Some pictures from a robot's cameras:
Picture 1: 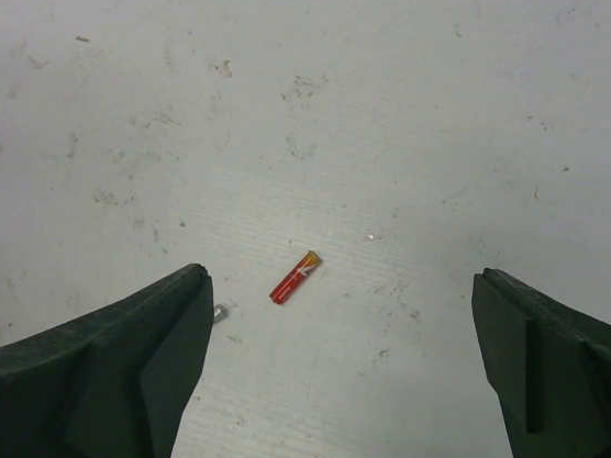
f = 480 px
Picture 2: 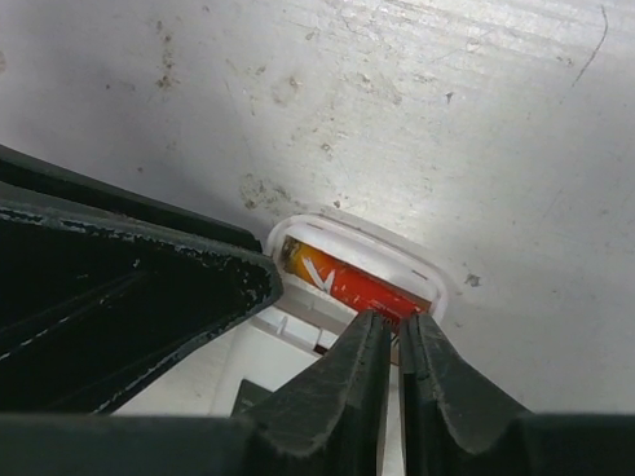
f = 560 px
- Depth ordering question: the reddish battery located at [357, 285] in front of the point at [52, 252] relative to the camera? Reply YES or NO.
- NO
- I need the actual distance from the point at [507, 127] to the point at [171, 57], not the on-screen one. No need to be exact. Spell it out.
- Four inches
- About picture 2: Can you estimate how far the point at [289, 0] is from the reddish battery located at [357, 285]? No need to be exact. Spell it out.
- Three inches
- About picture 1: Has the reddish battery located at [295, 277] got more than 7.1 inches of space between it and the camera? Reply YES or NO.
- YES
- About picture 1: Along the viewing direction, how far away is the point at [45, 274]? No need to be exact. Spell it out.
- Fifteen inches
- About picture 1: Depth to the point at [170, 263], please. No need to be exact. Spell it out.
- Fourteen inches
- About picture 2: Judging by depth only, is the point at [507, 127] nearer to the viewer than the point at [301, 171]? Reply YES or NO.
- YES
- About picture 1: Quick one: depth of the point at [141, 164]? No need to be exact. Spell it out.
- Fifteen inches
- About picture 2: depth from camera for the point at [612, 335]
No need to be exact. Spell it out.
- Six inches
